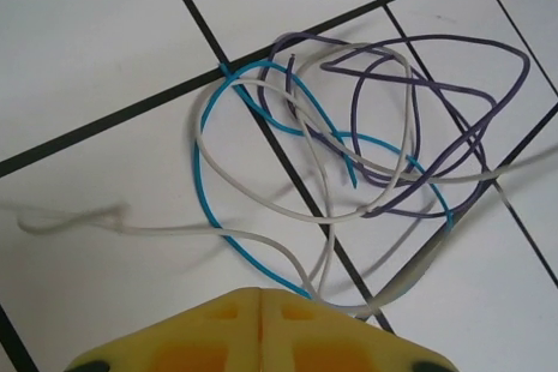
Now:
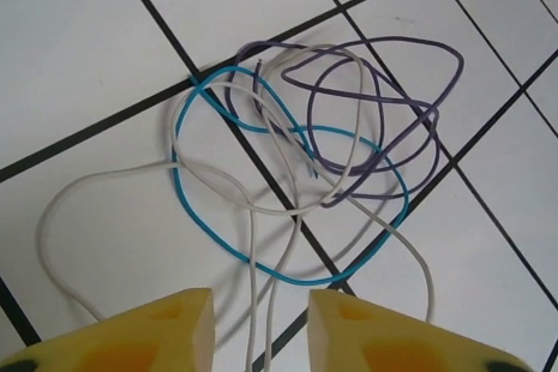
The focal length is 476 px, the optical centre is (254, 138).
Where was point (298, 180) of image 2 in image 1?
[332, 190]
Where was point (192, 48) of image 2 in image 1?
[223, 35]
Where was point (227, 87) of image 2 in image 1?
[260, 85]
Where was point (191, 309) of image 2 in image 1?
on the gripper
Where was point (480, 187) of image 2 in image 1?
[518, 207]
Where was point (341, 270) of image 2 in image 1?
[373, 294]
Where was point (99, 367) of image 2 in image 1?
on the gripper
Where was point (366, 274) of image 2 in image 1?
[400, 299]
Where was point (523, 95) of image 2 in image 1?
out of view
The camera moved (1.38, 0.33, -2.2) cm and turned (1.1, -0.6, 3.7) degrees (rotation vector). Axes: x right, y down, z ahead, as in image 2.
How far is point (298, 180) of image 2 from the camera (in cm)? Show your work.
Match in image 1: (332, 190)
Lens distortion: small
Without the rotation = (332, 190) rotated by (-1.1, 0.6, -3.7) degrees = (341, 194)
Shift in x = 341 - 298 = 43 px
Pixels from centre = 341 - 254 = 87 px
Depth = (focal length * move right - pixels from centre * move ahead) / shift = (476 * 1.38 - 87 * (-2.2)) / 43 = (656.88 - (-191.4)) / 43 = 848.28 / 43 = 19.7 cm
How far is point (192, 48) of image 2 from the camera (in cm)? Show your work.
Match in image 1: (223, 35)
Lens distortion: small
Without the rotation = (223, 35) rotated by (-1.1, 0.6, -3.7) degrees = (222, 47)
Shift in x = 222 - 192 = 30 px
Pixels from centre = 222 - 254 = -32 px
Depth = (focal length * move right - pixels from centre * move ahead) / shift = (476 * 1.38 - (-32) * (-2.2)) / 30 = (656.88 - 70.4) / 30 = 586.48 / 30 = 19.5 cm
